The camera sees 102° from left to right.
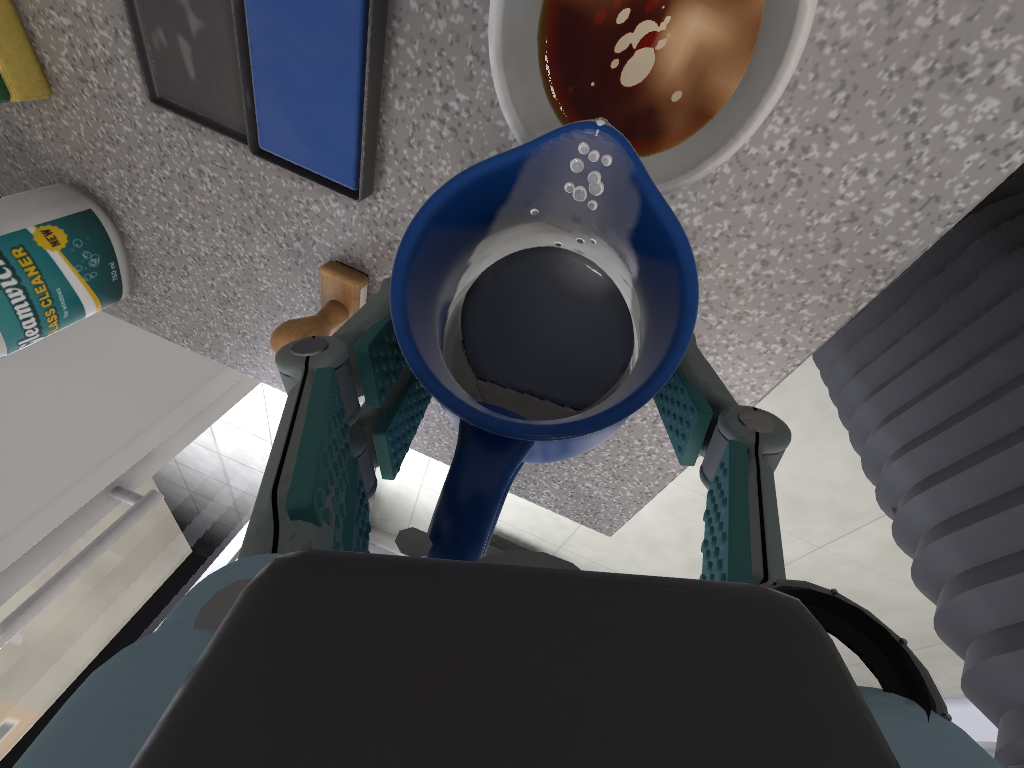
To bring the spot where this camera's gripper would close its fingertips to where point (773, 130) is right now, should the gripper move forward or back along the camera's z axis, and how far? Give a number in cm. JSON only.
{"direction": "forward", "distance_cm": 5.2}

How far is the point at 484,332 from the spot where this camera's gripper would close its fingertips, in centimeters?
3.4

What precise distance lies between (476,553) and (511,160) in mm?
83

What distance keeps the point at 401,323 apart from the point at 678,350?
0.054m

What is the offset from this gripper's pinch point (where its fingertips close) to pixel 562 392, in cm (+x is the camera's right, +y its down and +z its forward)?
(1.3, 1.0, 3.4)

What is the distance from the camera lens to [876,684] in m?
2.180

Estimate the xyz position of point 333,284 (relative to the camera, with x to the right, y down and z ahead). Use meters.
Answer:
(-0.124, -0.069, 0.288)

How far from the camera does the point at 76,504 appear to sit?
0.558 meters

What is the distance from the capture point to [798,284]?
0.727ft

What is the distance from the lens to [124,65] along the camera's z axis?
0.248 metres

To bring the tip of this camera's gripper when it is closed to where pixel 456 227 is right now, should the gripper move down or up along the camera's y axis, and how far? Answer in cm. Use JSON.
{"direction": "up", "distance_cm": 3.0}

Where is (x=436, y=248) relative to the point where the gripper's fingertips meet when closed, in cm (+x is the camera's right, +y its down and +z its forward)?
(-2.5, -2.5, -3.7)

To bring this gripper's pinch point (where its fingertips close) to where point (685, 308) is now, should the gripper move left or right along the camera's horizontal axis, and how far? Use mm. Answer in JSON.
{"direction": "right", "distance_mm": 26}

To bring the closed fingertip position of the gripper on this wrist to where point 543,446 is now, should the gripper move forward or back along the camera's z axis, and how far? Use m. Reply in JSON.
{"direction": "back", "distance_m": 0.020}

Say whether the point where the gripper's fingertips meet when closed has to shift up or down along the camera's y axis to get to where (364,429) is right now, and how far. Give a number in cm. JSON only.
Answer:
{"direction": "down", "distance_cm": 1.9}

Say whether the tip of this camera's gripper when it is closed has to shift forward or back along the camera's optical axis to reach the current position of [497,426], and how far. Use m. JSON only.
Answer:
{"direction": "back", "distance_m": 0.053}

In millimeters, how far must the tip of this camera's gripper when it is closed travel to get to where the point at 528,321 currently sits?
24

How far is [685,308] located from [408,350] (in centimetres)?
5.5

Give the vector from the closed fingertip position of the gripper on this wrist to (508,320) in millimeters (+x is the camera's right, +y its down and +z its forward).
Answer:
(-9, -17, 20)

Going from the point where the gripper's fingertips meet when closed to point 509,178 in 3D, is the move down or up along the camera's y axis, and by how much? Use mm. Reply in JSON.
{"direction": "up", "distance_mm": 39}
